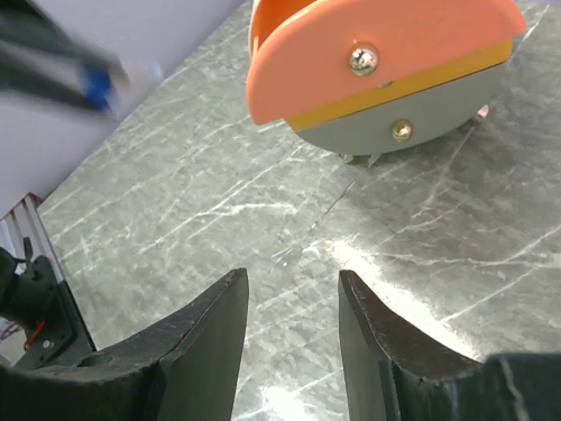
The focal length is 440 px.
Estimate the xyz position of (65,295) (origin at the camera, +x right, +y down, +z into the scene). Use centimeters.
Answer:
(-31.8, 12.7, 66.8)

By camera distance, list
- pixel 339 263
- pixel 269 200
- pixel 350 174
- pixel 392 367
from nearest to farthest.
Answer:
pixel 392 367 → pixel 339 263 → pixel 350 174 → pixel 269 200

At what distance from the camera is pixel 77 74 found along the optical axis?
16.9 cm

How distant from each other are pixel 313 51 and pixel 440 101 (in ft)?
0.55

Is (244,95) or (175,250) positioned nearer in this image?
(175,250)

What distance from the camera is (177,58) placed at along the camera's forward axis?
91.1cm

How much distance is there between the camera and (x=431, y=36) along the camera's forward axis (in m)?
0.30

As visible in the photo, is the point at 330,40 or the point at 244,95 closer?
the point at 330,40

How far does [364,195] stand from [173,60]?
1.902 feet

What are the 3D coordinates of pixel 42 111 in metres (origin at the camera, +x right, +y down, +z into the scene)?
(-0.429, -0.178, 0.822)

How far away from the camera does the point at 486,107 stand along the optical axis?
483mm

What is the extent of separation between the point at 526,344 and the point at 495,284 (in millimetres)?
58

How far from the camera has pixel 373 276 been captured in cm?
45.2

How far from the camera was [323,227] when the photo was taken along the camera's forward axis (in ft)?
1.68

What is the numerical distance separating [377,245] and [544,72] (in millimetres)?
271

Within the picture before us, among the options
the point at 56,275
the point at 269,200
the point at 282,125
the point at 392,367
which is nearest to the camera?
the point at 392,367

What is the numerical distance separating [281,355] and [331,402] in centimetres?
7.5

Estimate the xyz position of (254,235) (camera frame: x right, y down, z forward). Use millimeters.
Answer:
(-33, 31, 558)

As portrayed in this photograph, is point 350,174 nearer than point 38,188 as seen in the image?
Yes

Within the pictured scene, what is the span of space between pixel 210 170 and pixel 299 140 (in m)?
0.14

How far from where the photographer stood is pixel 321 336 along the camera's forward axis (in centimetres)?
44.7

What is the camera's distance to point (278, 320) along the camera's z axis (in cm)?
47.9

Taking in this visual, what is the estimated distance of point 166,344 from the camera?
8.4cm
